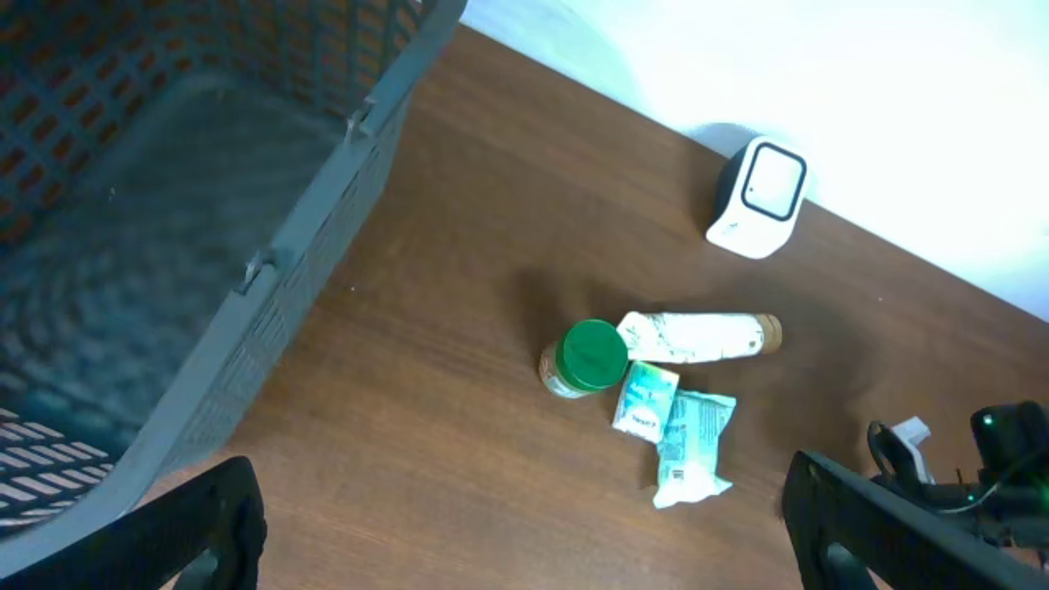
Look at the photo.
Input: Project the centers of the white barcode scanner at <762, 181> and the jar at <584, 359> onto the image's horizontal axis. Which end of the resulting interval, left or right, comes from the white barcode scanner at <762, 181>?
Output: right
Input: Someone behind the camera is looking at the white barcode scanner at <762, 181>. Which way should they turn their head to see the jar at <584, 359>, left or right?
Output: left
